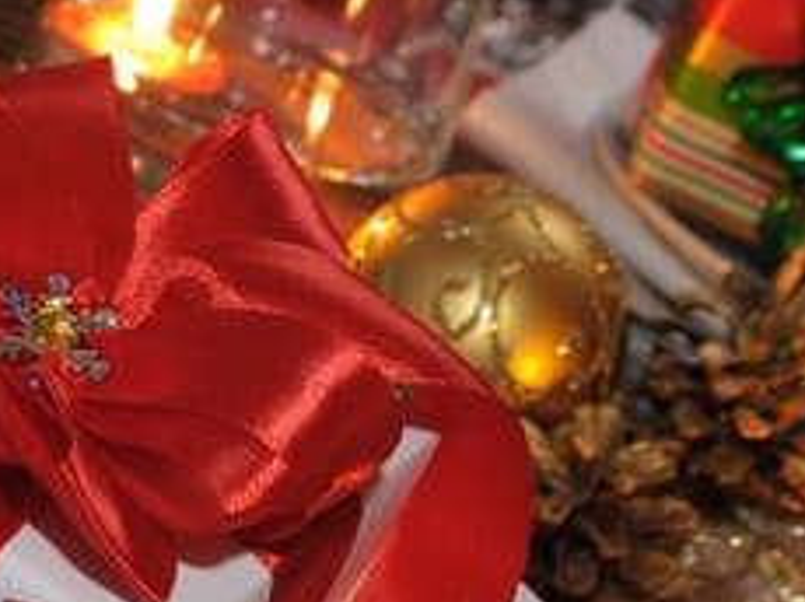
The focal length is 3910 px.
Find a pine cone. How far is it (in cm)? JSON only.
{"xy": [768, 397], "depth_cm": 83.1}
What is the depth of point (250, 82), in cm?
94.5
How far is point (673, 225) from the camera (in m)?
0.931
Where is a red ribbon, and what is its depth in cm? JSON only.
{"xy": [68, 400], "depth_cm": 62.8}
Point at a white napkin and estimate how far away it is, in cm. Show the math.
Location: (568, 134)
Edges: (547, 54), (670, 299)
Apparent size = √((670 − 547)² + (299 − 54)²) = 274 px
True size ≈ 6.9 cm
Distance from the camera = focal length × true size ÷ apparent size = 3910 × 6.9 ÷ 274 = 98.5 cm
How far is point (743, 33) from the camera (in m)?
0.917
